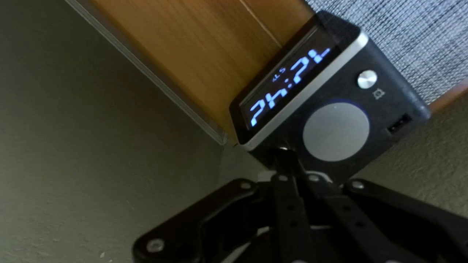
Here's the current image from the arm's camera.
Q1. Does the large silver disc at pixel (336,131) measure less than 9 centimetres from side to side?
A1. yes

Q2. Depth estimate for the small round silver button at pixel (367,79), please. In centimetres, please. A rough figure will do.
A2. about 15 centimetres

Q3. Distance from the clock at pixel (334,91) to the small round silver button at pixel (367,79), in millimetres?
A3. about 18 millimetres

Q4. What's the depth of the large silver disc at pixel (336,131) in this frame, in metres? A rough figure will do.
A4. about 0.16 metres

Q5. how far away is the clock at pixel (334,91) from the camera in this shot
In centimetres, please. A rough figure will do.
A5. about 15 centimetres

